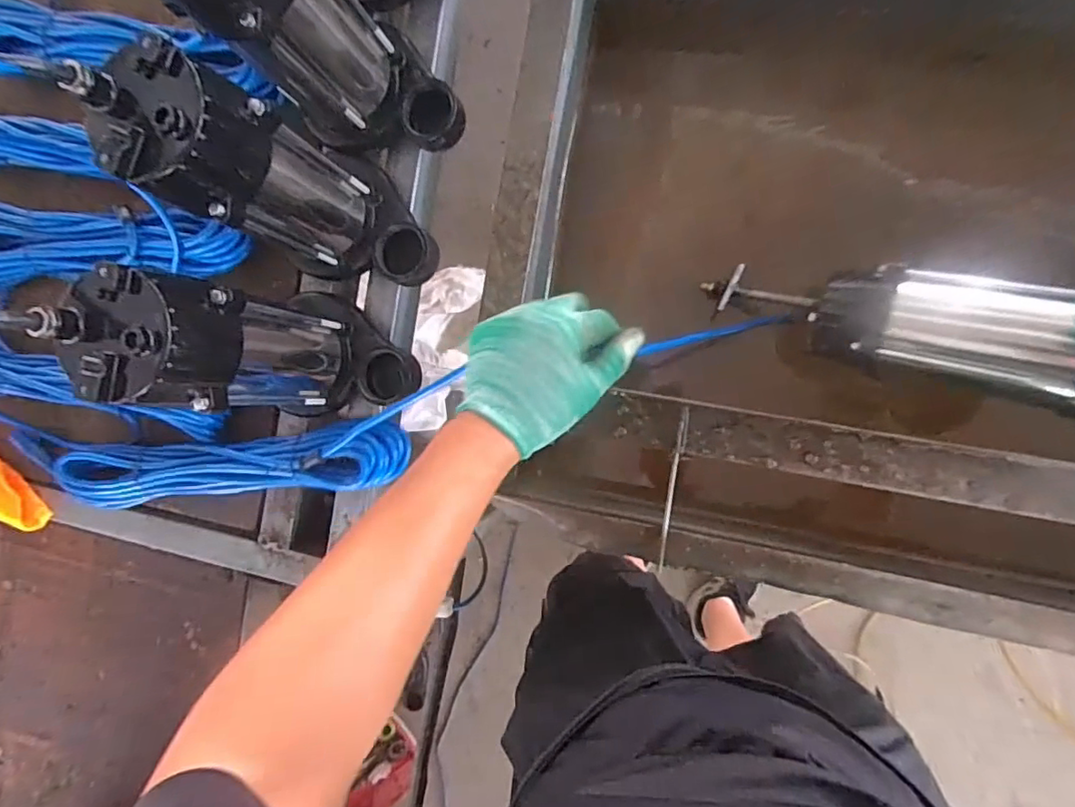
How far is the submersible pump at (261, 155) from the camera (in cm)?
44.5
